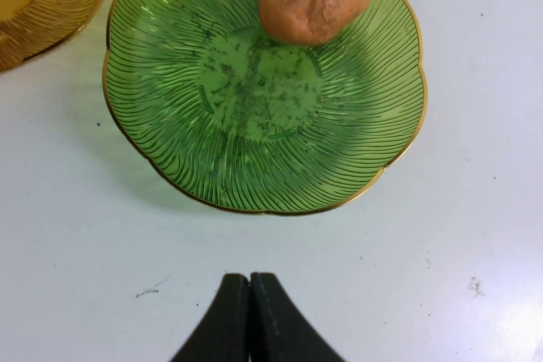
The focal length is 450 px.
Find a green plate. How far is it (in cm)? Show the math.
Pixel: (254, 166)
Edges: (108, 107), (426, 107)
Span in pixels = 426 - 108 = 318 px
Real span ≈ 24.3 cm
Distance = focal length * real span / span in pixels = 450 * 24.3 / 318 = 34.4 cm
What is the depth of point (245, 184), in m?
0.35
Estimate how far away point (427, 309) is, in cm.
35.2
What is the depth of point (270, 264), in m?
0.35
